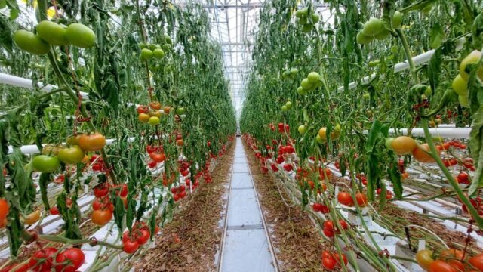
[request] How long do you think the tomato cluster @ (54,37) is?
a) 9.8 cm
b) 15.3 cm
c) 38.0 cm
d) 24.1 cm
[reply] b) 15.3 cm
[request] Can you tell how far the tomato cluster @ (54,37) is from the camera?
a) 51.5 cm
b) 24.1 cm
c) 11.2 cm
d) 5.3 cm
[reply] a) 51.5 cm
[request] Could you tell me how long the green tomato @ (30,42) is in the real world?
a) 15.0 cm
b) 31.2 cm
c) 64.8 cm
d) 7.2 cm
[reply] d) 7.2 cm
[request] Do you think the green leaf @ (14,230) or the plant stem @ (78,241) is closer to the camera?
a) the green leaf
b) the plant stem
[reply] a) the green leaf
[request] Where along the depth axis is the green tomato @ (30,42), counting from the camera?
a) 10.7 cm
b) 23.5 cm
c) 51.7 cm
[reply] c) 51.7 cm
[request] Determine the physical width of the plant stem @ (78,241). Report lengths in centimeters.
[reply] 1.4 cm
